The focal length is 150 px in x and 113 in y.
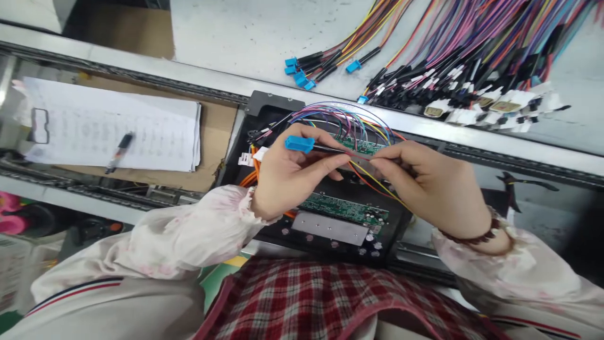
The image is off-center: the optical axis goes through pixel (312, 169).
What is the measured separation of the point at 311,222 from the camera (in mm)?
223

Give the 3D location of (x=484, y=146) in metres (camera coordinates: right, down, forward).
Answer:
(0.275, -0.049, 0.237)

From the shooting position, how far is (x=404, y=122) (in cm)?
23.8

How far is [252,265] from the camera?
22.9cm

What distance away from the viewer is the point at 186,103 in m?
0.340

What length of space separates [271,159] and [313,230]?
165 mm

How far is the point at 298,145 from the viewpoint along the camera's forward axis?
0.394 ft

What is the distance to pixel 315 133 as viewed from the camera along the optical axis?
0.422ft

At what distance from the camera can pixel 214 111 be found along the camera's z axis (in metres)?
0.361

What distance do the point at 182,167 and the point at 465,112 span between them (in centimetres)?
57.5

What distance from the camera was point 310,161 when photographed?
171mm

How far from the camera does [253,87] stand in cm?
24.6

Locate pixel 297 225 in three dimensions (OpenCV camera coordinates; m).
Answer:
(-0.025, 0.114, 0.223)

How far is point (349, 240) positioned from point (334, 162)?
0.168 meters

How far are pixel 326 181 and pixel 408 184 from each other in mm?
129

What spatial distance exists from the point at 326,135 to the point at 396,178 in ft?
0.287

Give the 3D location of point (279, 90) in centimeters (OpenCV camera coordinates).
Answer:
(-5.7, -17.3, 24.6)
